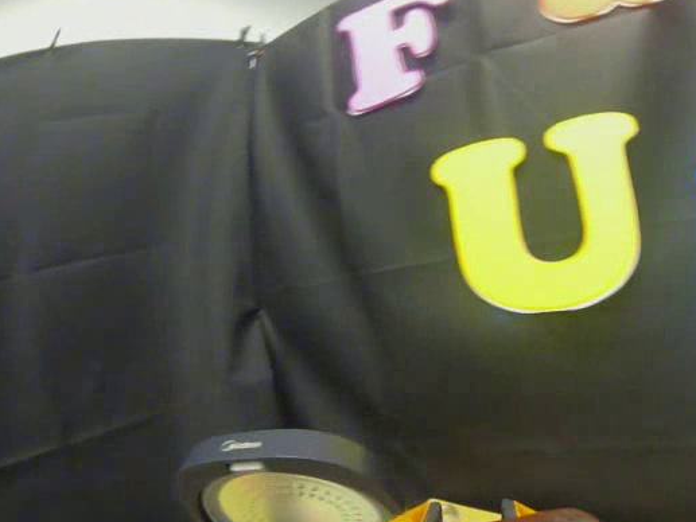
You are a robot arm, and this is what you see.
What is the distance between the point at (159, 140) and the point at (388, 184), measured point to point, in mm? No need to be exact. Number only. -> 845
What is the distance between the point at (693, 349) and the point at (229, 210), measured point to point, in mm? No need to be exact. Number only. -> 1029
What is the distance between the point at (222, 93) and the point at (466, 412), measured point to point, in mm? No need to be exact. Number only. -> 1162
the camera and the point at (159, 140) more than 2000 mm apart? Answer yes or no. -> No
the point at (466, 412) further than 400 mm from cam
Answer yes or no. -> Yes
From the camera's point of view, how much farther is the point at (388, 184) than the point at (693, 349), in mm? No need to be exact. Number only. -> 388
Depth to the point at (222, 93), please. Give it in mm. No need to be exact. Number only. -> 1174
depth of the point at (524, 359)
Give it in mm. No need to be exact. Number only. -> 609
